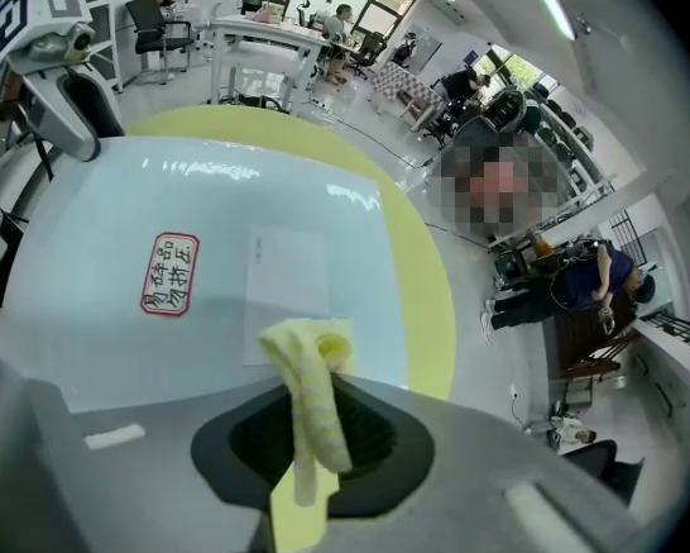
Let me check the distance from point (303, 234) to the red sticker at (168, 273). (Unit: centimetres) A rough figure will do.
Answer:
9 centimetres
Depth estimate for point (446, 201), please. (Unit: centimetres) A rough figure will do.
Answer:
221 centimetres
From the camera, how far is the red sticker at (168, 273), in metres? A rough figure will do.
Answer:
0.09 metres
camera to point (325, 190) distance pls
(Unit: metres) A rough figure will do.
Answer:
0.16 metres
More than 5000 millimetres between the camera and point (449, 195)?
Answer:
no
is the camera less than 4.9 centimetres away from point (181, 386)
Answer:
no
